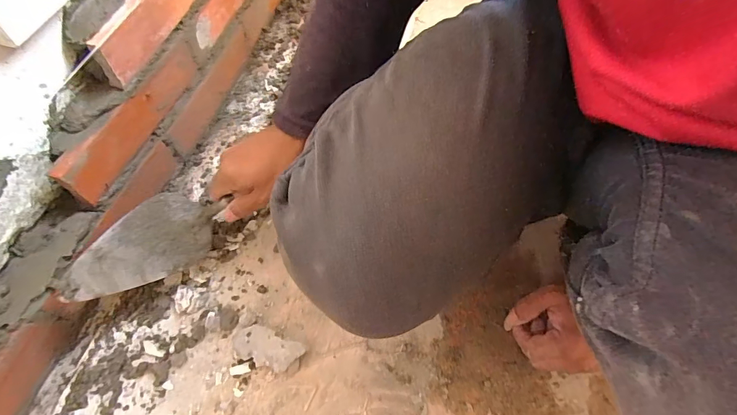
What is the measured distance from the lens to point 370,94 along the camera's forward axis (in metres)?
0.262

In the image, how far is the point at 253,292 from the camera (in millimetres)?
475

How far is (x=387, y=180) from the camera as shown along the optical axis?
225 millimetres

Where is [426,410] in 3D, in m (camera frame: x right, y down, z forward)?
(0.062, 0.218, 0.421)

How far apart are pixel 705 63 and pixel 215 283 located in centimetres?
48.0

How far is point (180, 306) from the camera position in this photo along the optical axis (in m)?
0.453

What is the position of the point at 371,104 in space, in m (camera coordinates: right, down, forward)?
(0.002, -0.067, 0.257)

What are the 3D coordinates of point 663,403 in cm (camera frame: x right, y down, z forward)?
(11.4, 7.5, 15.1)

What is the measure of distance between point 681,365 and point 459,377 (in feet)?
1.066

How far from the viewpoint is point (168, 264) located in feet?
1.451

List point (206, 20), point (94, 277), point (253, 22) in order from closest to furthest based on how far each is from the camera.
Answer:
point (94, 277), point (206, 20), point (253, 22)

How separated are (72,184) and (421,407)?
1.428 feet

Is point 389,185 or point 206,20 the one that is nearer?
point 389,185

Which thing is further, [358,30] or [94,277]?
[94,277]

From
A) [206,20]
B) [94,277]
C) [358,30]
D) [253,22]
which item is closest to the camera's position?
[358,30]

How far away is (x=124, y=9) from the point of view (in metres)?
0.415

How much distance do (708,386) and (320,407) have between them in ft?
1.200

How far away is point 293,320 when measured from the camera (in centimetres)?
46.4

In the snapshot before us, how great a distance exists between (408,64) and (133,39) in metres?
0.337

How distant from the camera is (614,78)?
0.212 m

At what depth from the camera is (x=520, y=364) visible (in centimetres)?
44.9

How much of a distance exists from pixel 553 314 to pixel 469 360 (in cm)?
10.7
